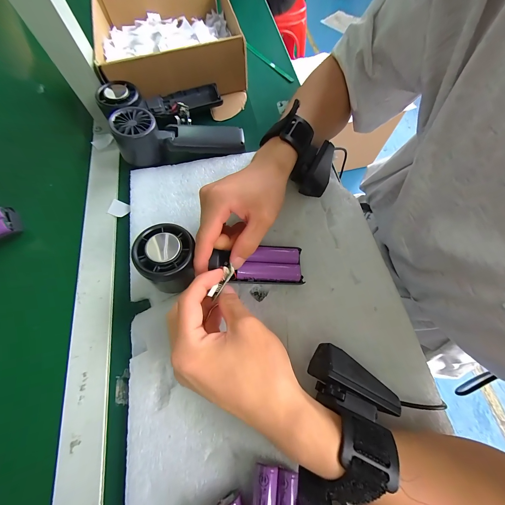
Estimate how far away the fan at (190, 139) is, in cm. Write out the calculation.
Edges: (118, 148), (242, 128)
Physical size ~ 16.5 cm
Size in pixels = sqrt((242 - 118)**2 + (148 - 128)**2) = 126 px
Focal length ~ 230 px
Depth = focal length * physical size / size in pixels = 230 * 16.5 / 126 = 30.1 cm
